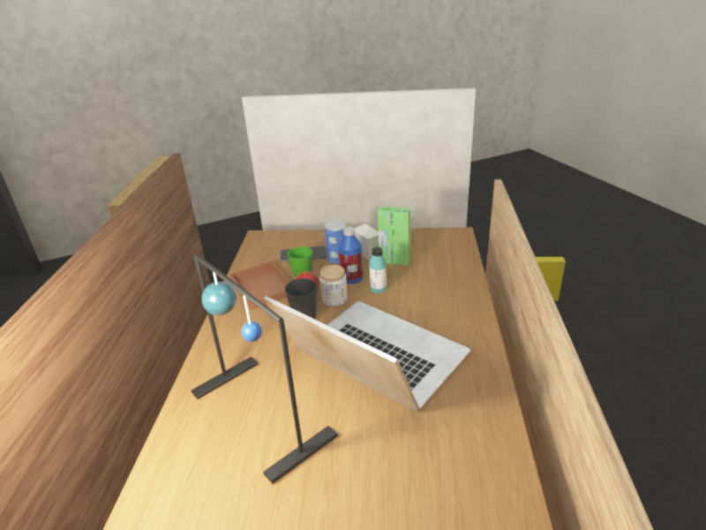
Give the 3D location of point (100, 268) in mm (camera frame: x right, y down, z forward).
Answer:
(-600, 7, 1258)

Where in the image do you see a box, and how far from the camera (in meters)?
(394, 234), 1.562 meters

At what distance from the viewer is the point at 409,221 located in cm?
154.0

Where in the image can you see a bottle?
(378,271)

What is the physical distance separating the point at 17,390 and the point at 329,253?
0.887m

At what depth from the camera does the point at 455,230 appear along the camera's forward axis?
70.11 inches

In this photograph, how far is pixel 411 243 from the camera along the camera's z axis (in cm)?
172.1

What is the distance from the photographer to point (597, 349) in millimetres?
2553

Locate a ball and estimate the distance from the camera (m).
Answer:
(251, 331), 0.966 m

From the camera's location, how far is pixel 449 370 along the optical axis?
3.937ft

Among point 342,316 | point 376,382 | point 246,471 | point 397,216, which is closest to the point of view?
point 246,471

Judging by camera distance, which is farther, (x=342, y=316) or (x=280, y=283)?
(x=280, y=283)

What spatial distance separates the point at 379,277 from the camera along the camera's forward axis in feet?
4.803

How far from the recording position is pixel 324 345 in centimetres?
114.5

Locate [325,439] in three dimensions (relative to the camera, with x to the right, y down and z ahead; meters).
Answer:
(-0.055, 0.347, 1.054)

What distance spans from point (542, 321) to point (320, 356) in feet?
1.653

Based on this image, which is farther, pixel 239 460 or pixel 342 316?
pixel 342 316

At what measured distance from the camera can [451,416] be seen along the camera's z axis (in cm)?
110.2

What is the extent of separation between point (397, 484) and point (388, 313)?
0.518 meters

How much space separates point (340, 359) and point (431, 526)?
1.257ft

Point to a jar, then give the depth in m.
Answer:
[333,285], 1.406 m
